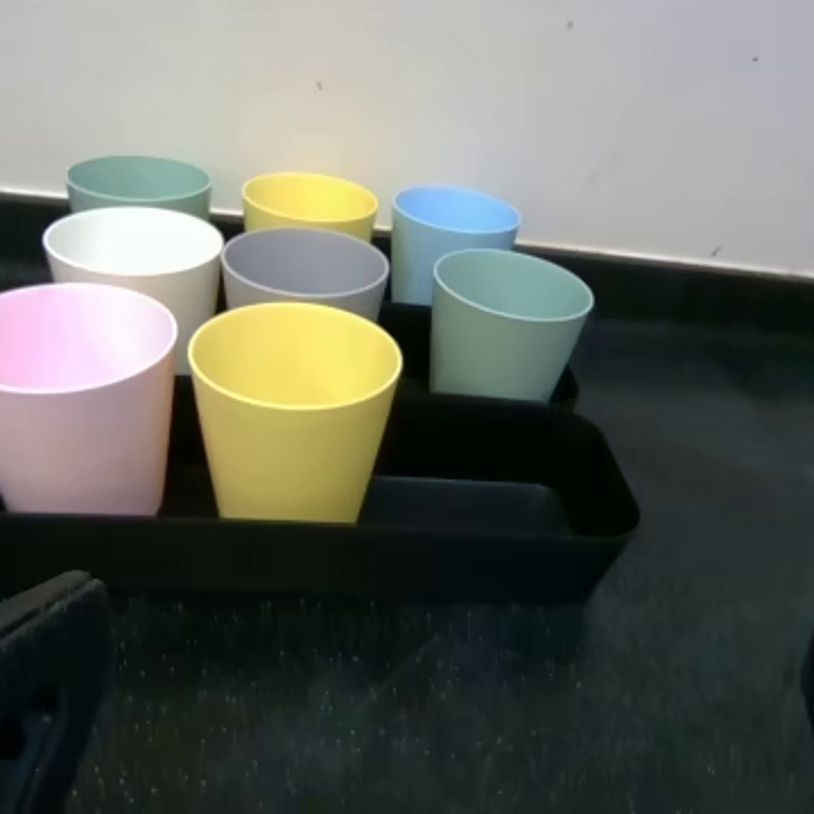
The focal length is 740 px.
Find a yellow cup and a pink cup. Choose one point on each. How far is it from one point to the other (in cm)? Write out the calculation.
Yellow cup: pixel (292, 360), depth ≈ 30.4 cm
Pink cup: pixel (57, 351), depth ≈ 28.6 cm
Offset in the image plane ≈ 8.9 cm
Depth offset = 30.4 - 28.6 = 1.8 cm
Straight-line distance = √(offset in the image plane² + depth offset²) = √(8.9² + 1.8²) = 9.1 cm
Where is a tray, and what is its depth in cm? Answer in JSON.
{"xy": [460, 550], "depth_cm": 27.9}
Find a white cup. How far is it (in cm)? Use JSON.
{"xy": [143, 249], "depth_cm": 36.5}
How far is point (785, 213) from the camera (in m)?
0.56
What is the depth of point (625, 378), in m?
0.50
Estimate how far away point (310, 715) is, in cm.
25.0
